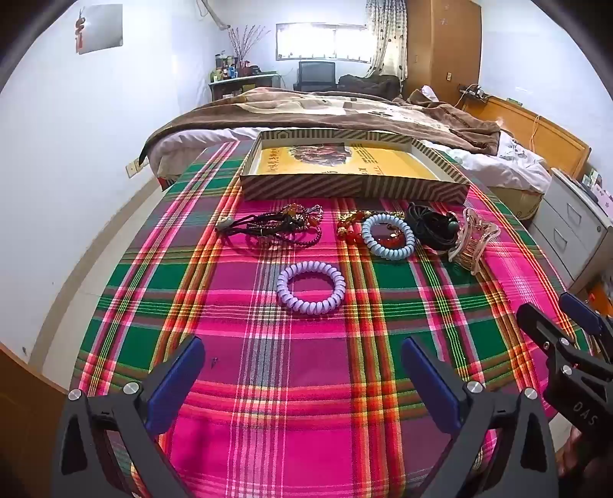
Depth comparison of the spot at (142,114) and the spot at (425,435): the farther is the spot at (142,114).
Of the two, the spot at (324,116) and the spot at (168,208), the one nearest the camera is the spot at (168,208).
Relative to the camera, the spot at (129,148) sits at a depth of 1.080m.
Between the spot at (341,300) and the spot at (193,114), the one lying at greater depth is the spot at (193,114).
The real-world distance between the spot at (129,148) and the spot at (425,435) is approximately 1.796m.
